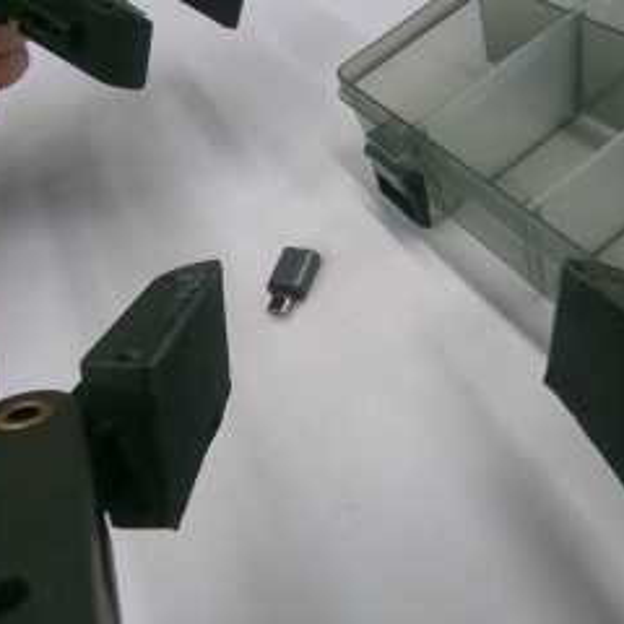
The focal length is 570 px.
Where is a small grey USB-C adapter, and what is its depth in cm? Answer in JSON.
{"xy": [300, 263], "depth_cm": 20.6}
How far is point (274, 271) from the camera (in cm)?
20.8
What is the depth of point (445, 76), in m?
0.223
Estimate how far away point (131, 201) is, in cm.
27.4
